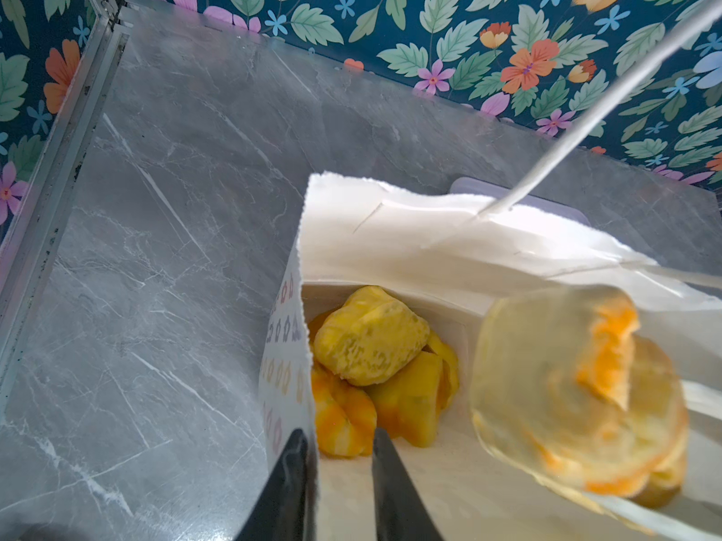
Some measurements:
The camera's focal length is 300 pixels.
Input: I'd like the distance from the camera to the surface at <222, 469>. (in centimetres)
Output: 29.3 centimetres
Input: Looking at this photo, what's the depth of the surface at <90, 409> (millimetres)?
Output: 268 millimetres
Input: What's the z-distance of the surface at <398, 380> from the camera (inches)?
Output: 11.1 inches
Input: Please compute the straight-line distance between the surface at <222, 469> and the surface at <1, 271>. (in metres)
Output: 0.316 metres
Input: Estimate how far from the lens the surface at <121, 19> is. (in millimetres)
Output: 381 millimetres
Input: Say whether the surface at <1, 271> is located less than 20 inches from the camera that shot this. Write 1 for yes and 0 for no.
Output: 1
